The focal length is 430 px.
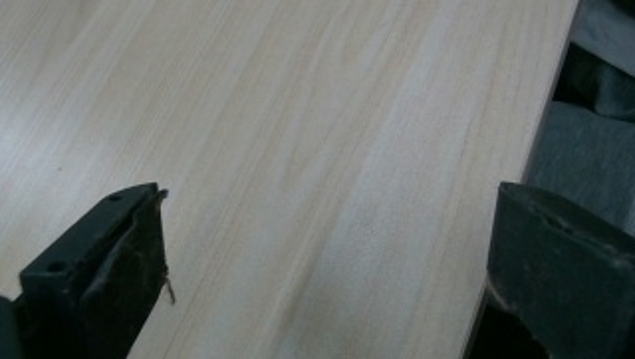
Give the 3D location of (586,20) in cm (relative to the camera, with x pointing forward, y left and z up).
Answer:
(13.5, -8.2, 4.8)

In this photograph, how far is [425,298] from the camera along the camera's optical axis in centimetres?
11.6

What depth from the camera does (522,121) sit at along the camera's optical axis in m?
0.12

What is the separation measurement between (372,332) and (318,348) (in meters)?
0.02

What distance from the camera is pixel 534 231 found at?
8.1 cm

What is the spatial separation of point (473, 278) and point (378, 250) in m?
0.03

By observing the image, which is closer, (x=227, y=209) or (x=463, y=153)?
(x=463, y=153)

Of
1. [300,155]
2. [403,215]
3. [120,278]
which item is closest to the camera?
[120,278]

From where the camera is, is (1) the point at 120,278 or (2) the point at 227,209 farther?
(2) the point at 227,209

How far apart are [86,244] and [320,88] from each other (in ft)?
0.34

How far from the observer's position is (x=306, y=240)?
0.443 ft

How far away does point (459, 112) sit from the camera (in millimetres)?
133

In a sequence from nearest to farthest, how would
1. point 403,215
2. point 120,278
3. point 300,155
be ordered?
point 120,278
point 403,215
point 300,155

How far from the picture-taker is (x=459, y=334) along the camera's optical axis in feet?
0.36

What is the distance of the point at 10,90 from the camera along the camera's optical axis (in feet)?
0.79

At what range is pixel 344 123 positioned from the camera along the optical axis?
14.7 cm

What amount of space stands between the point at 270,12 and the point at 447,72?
0.08m

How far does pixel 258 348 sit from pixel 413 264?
0.169 ft

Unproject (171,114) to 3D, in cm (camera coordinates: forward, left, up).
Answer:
(18.1, 6.3, 2.8)

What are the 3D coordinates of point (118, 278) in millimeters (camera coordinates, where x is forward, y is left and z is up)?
(75, 35, -18)

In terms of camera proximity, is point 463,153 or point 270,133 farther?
point 270,133

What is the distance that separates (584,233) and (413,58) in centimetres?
9.1

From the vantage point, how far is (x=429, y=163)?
13.0 centimetres
